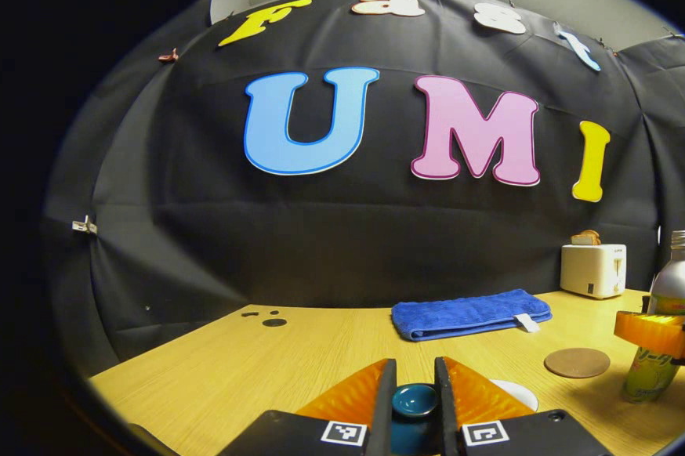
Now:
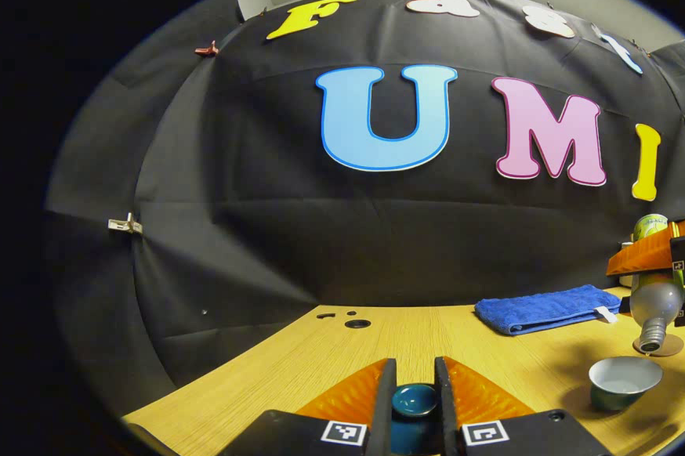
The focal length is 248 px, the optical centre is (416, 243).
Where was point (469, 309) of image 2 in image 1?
[387, 312]
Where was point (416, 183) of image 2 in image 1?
[331, 186]
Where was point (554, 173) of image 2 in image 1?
[477, 173]
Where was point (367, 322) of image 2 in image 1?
[284, 321]
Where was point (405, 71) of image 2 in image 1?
[328, 75]
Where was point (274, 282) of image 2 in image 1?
[207, 282]
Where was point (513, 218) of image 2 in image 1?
[430, 220]
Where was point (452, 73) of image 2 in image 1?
[374, 74]
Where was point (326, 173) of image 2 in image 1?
[249, 177]
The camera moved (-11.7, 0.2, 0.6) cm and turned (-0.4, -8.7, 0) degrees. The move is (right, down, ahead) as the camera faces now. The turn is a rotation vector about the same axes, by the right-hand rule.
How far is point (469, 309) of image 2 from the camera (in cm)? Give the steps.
Match in image 1: (387, 312)
Lens distortion: too large to triangulate
Depth: about 59.3 cm
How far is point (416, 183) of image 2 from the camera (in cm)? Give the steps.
Match in image 1: (331, 186)
Lens distortion: too large to triangulate
Depth: about 54.0 cm
